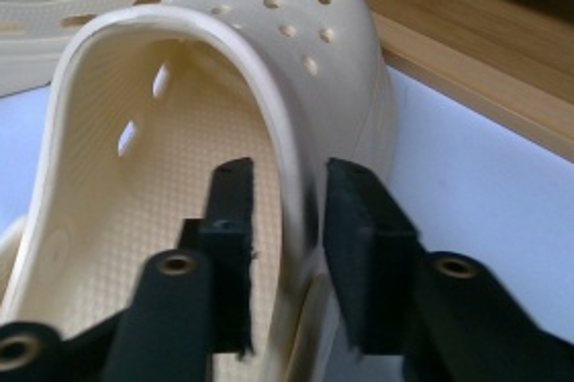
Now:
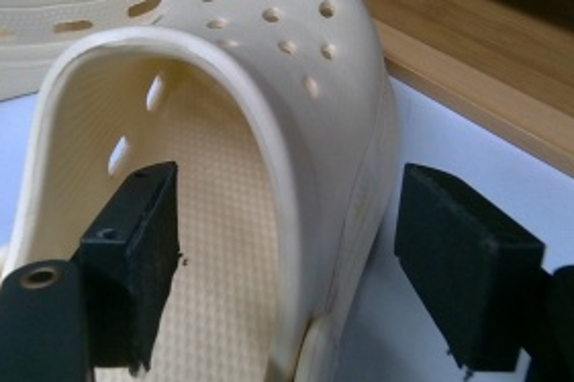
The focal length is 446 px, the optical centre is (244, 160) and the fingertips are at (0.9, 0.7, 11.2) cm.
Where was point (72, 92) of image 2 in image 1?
[87, 70]
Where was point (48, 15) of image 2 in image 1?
[56, 9]
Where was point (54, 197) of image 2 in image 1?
[69, 169]
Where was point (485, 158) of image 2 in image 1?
[477, 140]
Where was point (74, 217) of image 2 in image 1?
[87, 193]
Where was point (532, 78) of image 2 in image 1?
[523, 64]
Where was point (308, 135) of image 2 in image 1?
[308, 105]
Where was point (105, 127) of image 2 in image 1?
[116, 108]
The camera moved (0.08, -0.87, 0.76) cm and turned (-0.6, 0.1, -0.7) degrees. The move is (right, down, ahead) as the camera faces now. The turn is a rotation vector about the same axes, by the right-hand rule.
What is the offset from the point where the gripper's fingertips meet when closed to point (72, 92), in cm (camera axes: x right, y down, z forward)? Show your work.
In image 1: (87, 70)
Lens distortion: small
Corrected for the turn = (87, 70) rotated by (0.6, -0.1, 0.7) degrees = (87, 63)
Disparity in y = 63 − 92 = -29 px
Pixels from centre = 63 − 160 = -97 px
Depth = (focal length × move down − pixels from centre × move ahead) ÷ disparity = (446 × (-0.87) − (-97) × 0.76) ÷ (-29) = (-388.02 − (-73.72)) ÷ (-29) = -314.3 ÷ (-29) = 10.8 cm
Right of the camera = (x − centre x) × depth ÷ focal length = (72 − 244) × 10.8 ÷ 446 = -4.2 cm
Down from the camera = (y − centre y) × depth ÷ focal length = (92 − 160) × 10.8 ÷ 446 = -1.6 cm
Offset = (right, down, depth) − fingertips = (-4.2, -1.6, 10.8) − (0.9, 0.7, 11.2) = (-5.1, -2.3, -0.4) cm
Between the fingers? no
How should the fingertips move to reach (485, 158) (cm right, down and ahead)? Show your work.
In image 1: (477, 140)
Lens distortion: small
Corrected for the turn = (477, 140) rotated by (0.6, -0.1, 0.7) degrees = (476, 138)
Disparity in y = 138 − 158 = -20 px
Pixels from centre = 138 − 160 = -22 px
Depth = (focal length × move down − pixels from centre × move ahead) ÷ disparity = (446 × (-0.87) − (-22) × 0.76) ÷ (-20) = (-388.02 − (-16.72)) ÷ (-20) = -371.3 ÷ (-20) = 18.6 cm
Right of the camera = (x − centre x) × depth ÷ focal length = (485 − 244) × 18.6 ÷ 446 = 10.1 cm
Down from the camera = (y − centre y) × depth ÷ focal length = (158 − 160) × 18.6 ÷ 446 = -0.1 cm
Offset = (right, down, depth) − fingertips = (10.1, -0.1, 18.6) − (0.9, 0.7, 11.2) = (9.2, -0.8, 7.4) cm
Between the fingers? no
